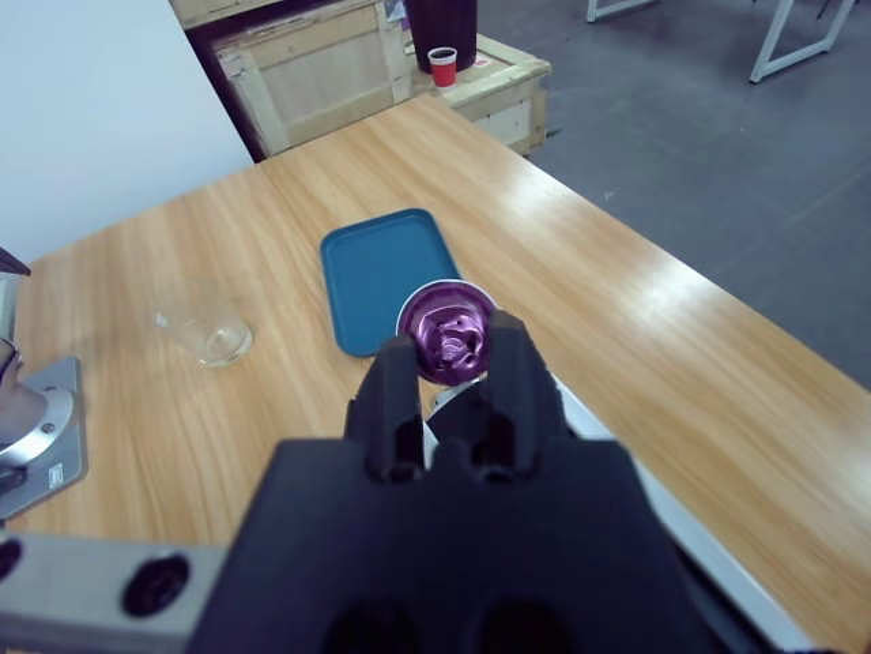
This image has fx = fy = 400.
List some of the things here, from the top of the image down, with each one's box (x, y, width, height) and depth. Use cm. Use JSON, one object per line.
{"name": "wooden crate", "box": [212, 0, 199, 155], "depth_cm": 90.7}
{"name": "wooden crate", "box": [406, 34, 145, 121], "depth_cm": 123.5}
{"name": "red cup", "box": [427, 46, 30, 44], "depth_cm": 117.1}
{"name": "blue tray", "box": [320, 208, 140, 149], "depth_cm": 56.0}
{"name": "clear glass cup", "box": [154, 281, 99, 86], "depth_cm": 44.7}

